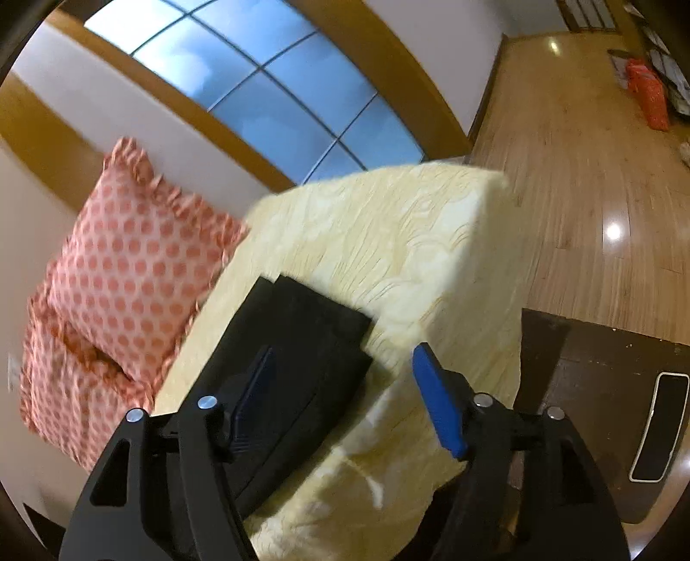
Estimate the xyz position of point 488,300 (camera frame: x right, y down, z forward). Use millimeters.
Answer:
(94, 14, 153)

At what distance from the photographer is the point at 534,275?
29.32 inches

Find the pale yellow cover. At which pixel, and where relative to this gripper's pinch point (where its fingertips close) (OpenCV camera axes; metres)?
(410,242), offset (0.041, -0.060, 0.034)

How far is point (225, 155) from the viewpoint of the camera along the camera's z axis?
58.5 centimetres

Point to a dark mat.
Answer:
(595, 389)

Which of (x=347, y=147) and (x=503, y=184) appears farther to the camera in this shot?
(x=347, y=147)

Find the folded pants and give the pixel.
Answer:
[302,345]

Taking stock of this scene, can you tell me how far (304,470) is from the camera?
12.3 centimetres

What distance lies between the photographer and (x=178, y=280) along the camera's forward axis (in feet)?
1.356

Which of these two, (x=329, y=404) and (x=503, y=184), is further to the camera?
(x=503, y=184)

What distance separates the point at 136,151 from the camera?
41.5cm

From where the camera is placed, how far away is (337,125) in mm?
1084

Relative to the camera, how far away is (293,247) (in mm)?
279

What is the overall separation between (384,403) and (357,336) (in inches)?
1.68

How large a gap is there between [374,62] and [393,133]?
42.2cm

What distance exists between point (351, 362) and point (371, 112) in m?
1.386

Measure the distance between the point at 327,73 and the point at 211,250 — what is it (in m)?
1.102

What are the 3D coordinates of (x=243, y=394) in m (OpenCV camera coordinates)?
(-0.035, 0.040, 0.081)

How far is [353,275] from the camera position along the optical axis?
0.605 ft

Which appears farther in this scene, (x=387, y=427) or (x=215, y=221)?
(x=215, y=221)
